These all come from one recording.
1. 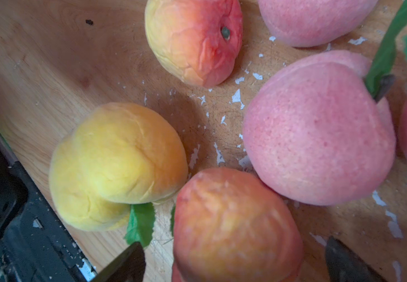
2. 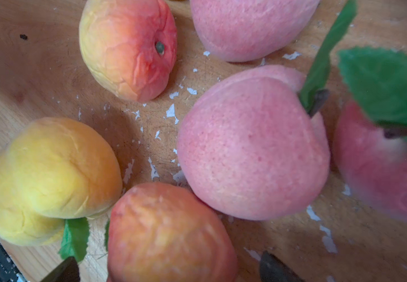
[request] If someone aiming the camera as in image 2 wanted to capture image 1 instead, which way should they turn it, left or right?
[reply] left
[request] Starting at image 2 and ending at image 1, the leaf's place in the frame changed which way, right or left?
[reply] right
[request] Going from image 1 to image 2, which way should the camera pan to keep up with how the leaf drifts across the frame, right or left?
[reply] left
